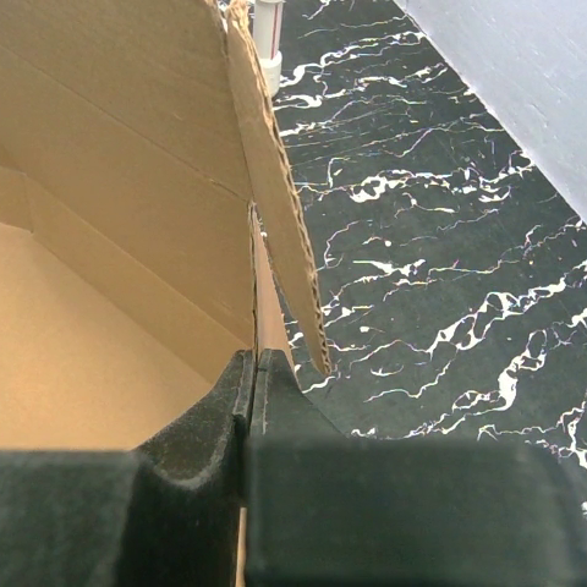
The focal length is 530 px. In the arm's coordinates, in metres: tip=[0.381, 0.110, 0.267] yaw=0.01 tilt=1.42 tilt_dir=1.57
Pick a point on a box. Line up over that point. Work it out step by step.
Box: pixel (20, 294)
Going straight down, the gripper lands at: (237, 511)
Gap right in the picture ≈ -0.177 m
Gap up in the picture ≈ 0.160 m
Picture right, in the arm's axes = (cos(yaw), sin(yaw)) = (cos(0.01), sin(0.01)) = (1.000, 0.010)
Picture up, in the arm's axes = (-sin(yaw), cos(yaw)) = (-0.010, 1.000)
Move = gap right × picture right + gap up × picture up = -0.177 × (1.000, 0.010) + 0.160 × (-0.010, 1.000) = (-0.179, 0.158) m
Target = tip + move = (0.381, 0.110) + (-0.179, 0.158) = (0.202, 0.268) m
Distance to move = √((-0.179)² + 0.158²) = 0.239 m
Lined up before the move (within 0.02 m)? 0.239 ≥ 0.02, so no
